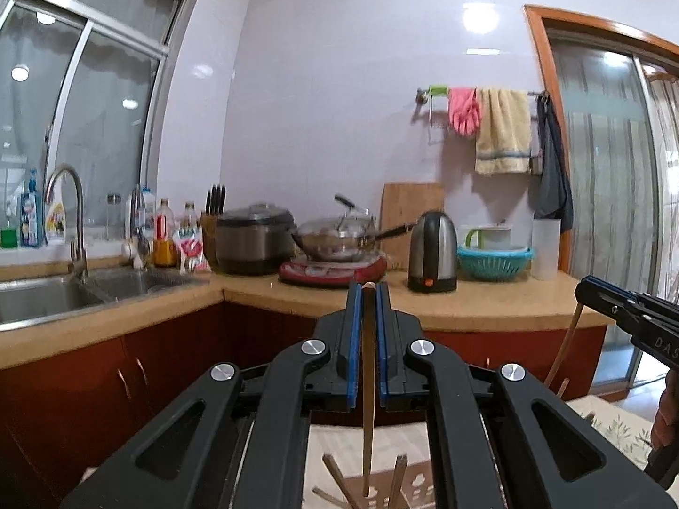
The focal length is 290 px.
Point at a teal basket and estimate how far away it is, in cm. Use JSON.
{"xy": [482, 265], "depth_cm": 87.7}
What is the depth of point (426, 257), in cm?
77.3
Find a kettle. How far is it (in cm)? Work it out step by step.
Pixel: (432, 271)
Edges: (432, 292), (433, 211)
Apparent span = sqrt((433 - 432)^2 + (292 - 211)^2) = 81 px
Actual span: about 22.4 cm
Depth = focal length * actual span / apparent span = 290 * 22.4 / 81 = 80.2 cm
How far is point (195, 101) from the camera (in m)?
1.245
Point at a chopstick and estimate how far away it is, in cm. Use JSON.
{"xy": [327, 458], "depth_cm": 14.5}
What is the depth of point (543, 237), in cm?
87.5
